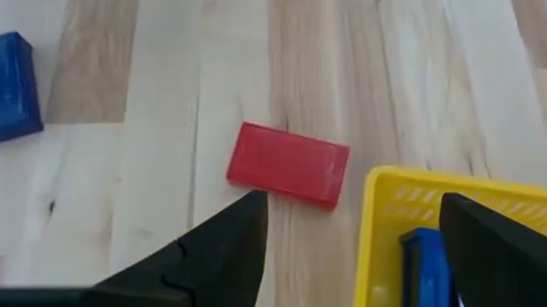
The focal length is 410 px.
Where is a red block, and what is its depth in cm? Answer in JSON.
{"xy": [285, 162], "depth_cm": 22.3}
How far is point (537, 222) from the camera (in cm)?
20.3
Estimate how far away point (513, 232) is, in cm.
8.0
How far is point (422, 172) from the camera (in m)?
0.18
